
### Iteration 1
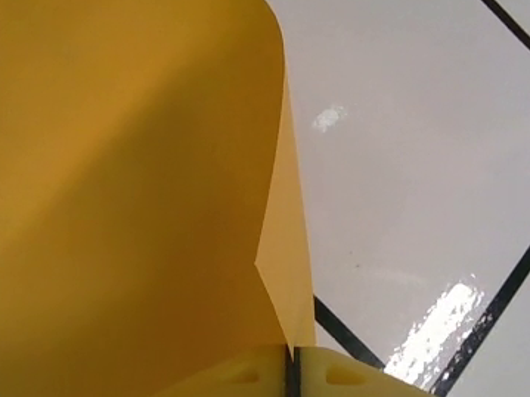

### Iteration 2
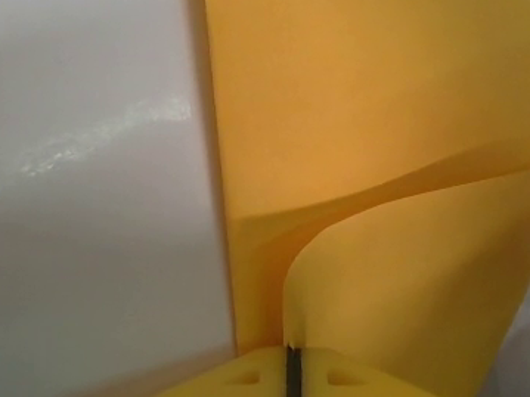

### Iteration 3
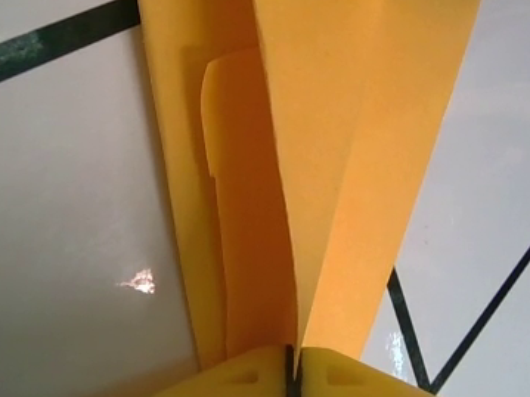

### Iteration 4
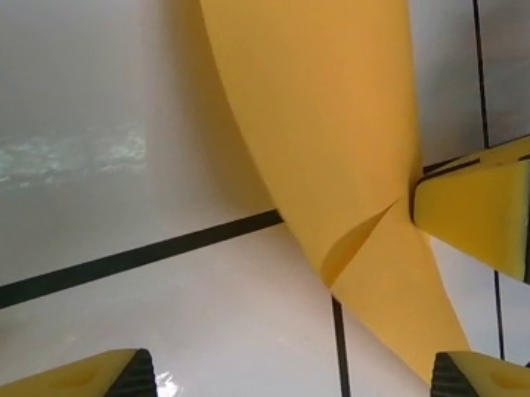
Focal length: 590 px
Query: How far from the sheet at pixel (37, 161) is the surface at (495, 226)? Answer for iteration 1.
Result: 0.110 meters or so.
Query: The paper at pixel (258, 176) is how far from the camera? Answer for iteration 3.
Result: It's 0.085 meters away.
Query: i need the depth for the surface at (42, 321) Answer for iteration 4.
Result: Its depth is about 0.110 meters.
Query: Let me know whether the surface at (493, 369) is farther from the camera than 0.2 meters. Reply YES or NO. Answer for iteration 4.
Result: NO
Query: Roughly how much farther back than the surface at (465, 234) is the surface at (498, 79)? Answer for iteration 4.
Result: About 0.061 meters further away.
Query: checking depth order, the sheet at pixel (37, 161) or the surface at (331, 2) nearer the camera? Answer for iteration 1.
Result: The sheet at pixel (37, 161).
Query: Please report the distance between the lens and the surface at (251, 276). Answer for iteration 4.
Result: Somewhere near 0.146 meters.
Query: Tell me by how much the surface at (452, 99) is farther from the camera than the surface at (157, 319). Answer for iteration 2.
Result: Just about 0.031 meters.
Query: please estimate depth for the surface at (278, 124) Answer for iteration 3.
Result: About 0.082 meters from the camera.
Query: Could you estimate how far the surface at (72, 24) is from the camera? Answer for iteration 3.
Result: Around 0.072 meters.
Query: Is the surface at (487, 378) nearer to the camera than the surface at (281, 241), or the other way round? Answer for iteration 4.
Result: The surface at (487, 378), by the look of it.
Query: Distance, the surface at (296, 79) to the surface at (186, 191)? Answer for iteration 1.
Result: Straight line: 0.040 meters.
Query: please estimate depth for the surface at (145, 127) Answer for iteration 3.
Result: The depth is 0.080 meters.
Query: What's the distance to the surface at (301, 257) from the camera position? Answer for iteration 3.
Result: It's about 0.091 meters away.
